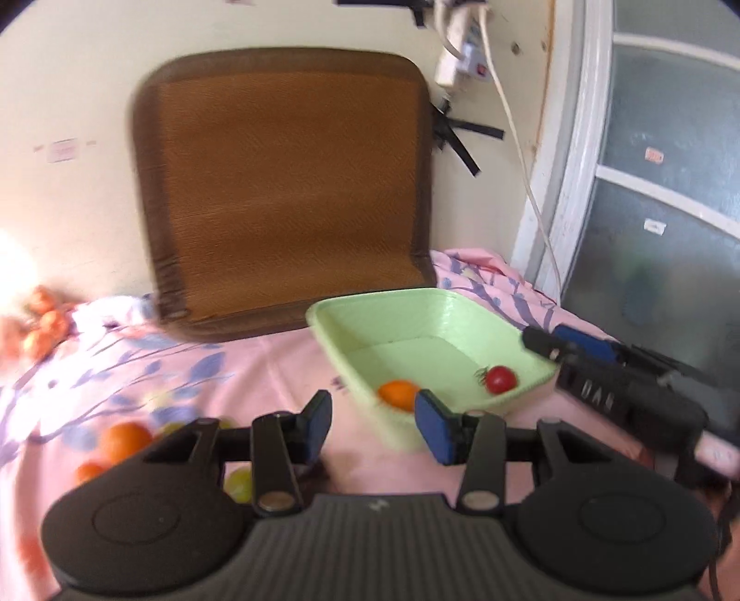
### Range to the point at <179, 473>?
The distance between the lens and the point at <179, 473> is 6.2 cm.

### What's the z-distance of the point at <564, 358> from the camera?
The camera sees the point at <564, 358> at a depth of 17.8 cm.

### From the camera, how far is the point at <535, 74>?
The estimated depth of the point at <535, 74> from the camera is 47.3 cm.

